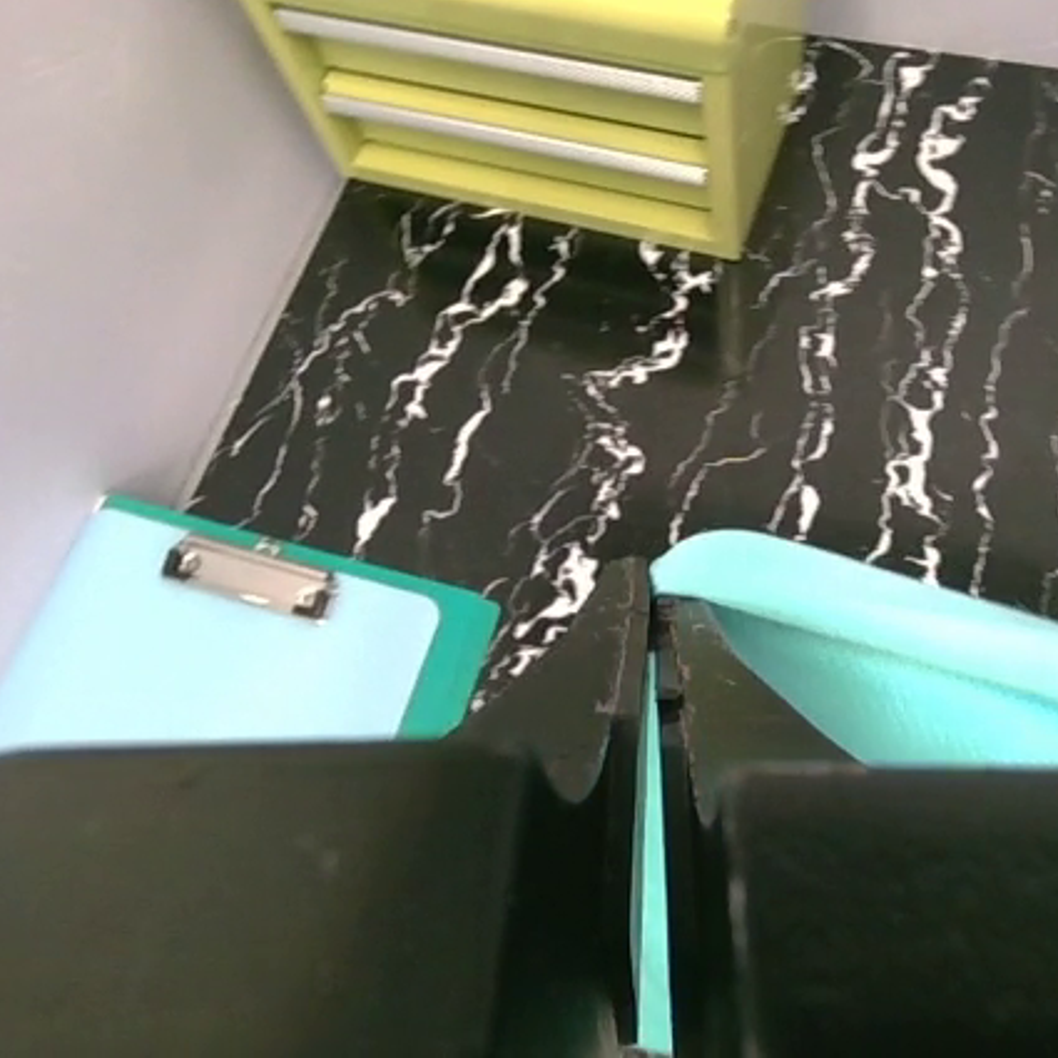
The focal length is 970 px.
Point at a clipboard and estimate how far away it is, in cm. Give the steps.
Position in the image: (182, 628)
Edges: (27, 632), (492, 603)
Size in the image = √((492 - 27)² + (632 - 603)²) = 466 px
Physical size ≈ 25.4 cm
Distance = focal length × physical size / size in the image = 970 × 25.4 / 466 = 52.9 cm
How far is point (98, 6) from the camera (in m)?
0.47
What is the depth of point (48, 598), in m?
0.53
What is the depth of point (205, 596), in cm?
52.5
